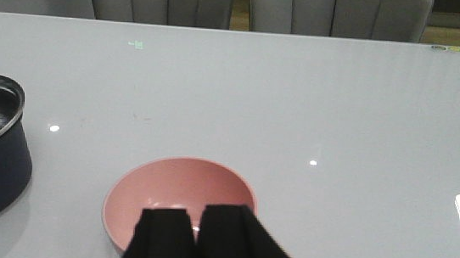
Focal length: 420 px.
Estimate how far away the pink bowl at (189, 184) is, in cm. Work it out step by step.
Real size ≈ 13.3 cm
Opposite edges: (102, 214), (244, 181)
Size in the image = √((244 − 102)² + (214 − 181)²) = 146 px
Depth = focal length × real size / size in the image = 420 × 13.3 / 146 = 38.3 cm
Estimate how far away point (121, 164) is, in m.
0.511
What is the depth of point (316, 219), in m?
0.427
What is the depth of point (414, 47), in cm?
79.6
